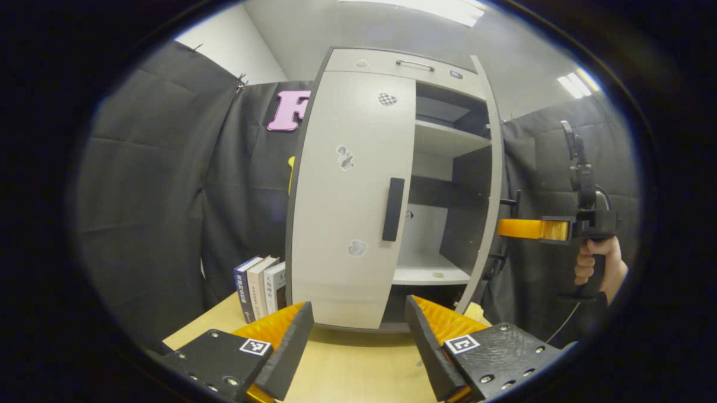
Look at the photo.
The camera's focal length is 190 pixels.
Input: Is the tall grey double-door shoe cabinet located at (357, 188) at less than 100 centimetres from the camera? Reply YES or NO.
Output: YES
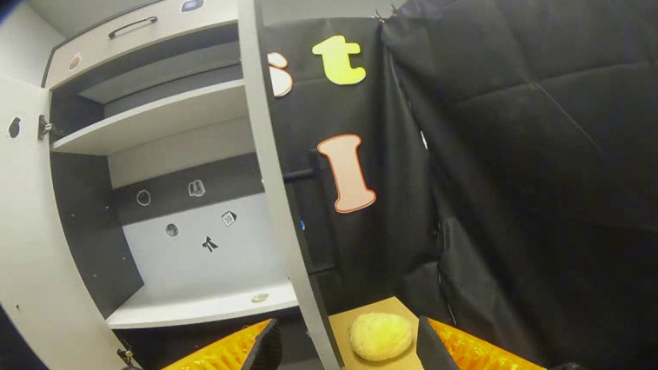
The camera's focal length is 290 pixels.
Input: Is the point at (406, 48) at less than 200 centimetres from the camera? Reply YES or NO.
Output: YES
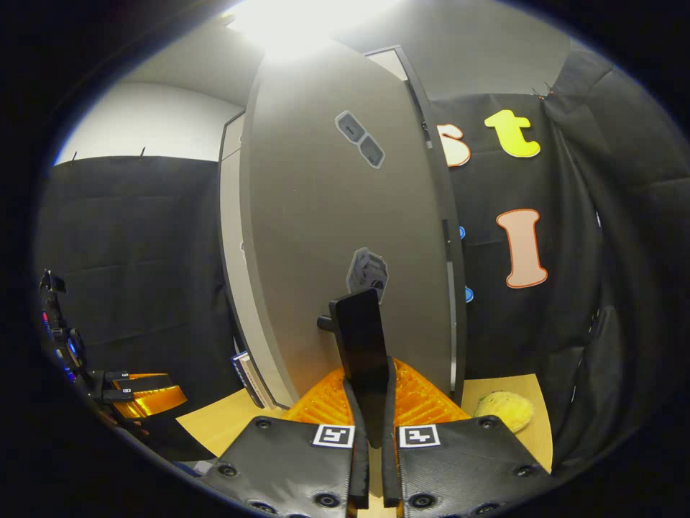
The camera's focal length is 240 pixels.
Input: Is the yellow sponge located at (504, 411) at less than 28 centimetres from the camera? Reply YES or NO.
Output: NO
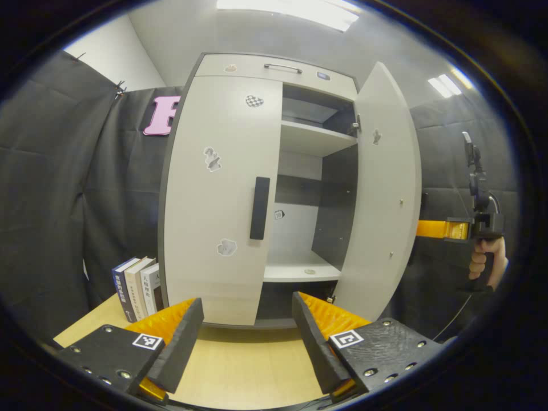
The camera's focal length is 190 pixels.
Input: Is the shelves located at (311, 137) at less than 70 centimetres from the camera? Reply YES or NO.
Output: YES
